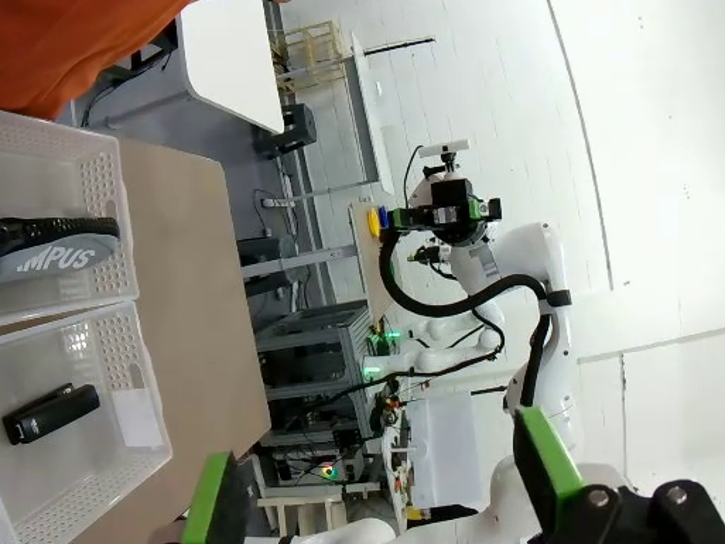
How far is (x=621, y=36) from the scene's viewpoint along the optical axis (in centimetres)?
384.0

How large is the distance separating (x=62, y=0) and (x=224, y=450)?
773 millimetres

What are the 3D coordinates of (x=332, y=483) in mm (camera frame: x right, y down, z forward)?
(-164, 1165, 2657)

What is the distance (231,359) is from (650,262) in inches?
161.85

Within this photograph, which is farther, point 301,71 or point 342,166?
point 342,166

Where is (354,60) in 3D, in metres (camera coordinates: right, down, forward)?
(-0.058, -1.471, 3.357)

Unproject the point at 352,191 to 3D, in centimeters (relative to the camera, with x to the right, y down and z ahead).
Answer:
(-8.4, -68.6, 433.0)

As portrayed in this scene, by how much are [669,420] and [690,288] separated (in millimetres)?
1238

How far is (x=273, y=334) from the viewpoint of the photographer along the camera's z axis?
2.70m

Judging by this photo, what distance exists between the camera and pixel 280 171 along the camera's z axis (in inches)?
162.17

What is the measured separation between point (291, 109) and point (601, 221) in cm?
271.4

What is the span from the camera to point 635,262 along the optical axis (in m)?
4.04

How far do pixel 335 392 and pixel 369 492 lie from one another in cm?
74.4

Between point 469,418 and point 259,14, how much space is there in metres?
2.06

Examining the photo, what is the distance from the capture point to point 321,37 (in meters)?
4.30

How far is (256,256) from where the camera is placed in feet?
8.72

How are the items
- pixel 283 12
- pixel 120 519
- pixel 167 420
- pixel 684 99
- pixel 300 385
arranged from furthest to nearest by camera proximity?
pixel 283 12 → pixel 684 99 → pixel 300 385 → pixel 167 420 → pixel 120 519

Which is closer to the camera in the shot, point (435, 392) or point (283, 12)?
point (435, 392)

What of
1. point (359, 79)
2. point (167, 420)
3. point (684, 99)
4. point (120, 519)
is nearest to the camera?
point (120, 519)

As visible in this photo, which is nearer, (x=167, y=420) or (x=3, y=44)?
(x=3, y=44)

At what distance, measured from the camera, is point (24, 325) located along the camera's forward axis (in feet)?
1.61

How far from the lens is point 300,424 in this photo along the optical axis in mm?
2736

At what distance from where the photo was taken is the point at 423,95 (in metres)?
4.33
